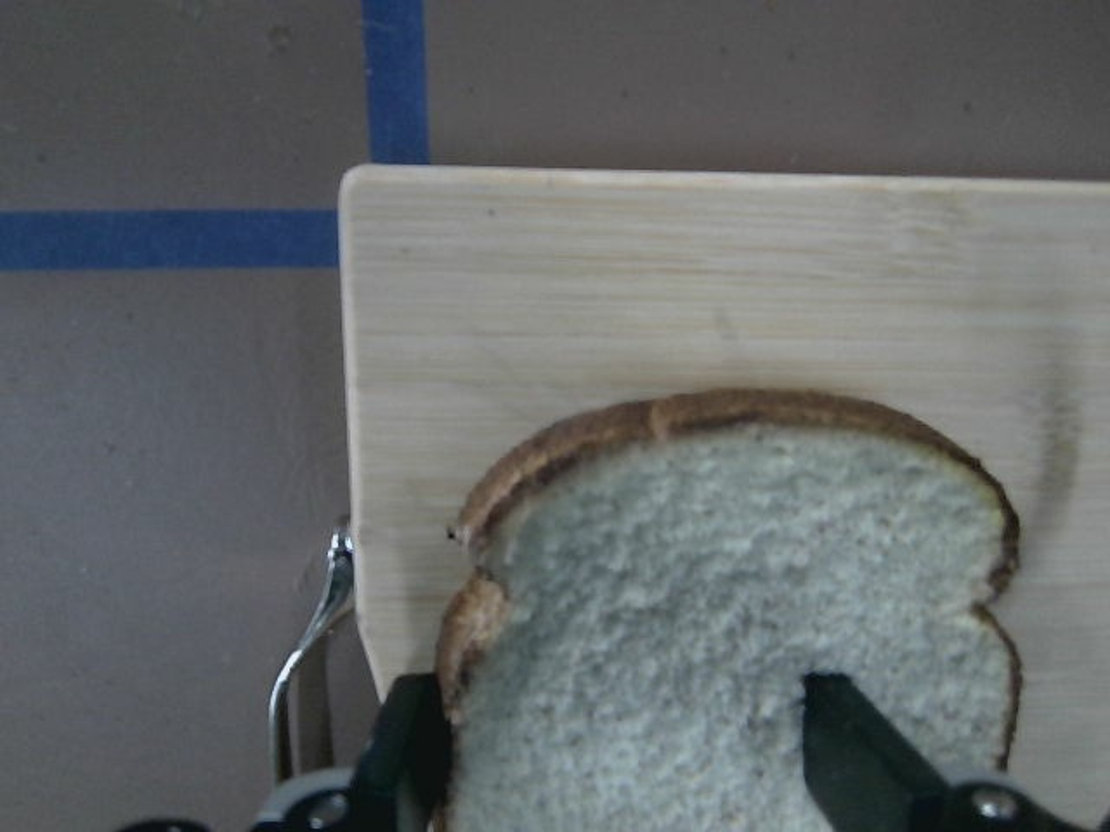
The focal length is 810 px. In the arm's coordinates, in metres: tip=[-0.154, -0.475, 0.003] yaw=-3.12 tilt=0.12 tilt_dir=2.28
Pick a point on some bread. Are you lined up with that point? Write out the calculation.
Bread: pixel (684, 553)
Going straight down, the gripper lands at: (617, 706)
Gap right in the picture ≈ 0.008 m
Gap up in the picture ≈ 0.040 m
Picture right, in the arm's axes = (cos(yaw), sin(yaw)) = (cos(-3.12), sin(-3.12)) = (-1.000, -0.022)
Picture up, in the arm's axes = (-sin(yaw), cos(yaw)) = (0.022, -1.000)
Move = gap right × picture right + gap up × picture up = 0.008 × (-1.000, -0.022) + 0.040 × (0.022, -1.000) = (-0.007, -0.040) m
Goal = tip + move = (-0.154, -0.475) + (-0.007, -0.040) = (-0.161, -0.515) m
Length of the move = √((-0.007)² + (-0.040)²) = 0.041 m
Lined up (within 0.02 m)? 0.041 ≥ 0.02, so no
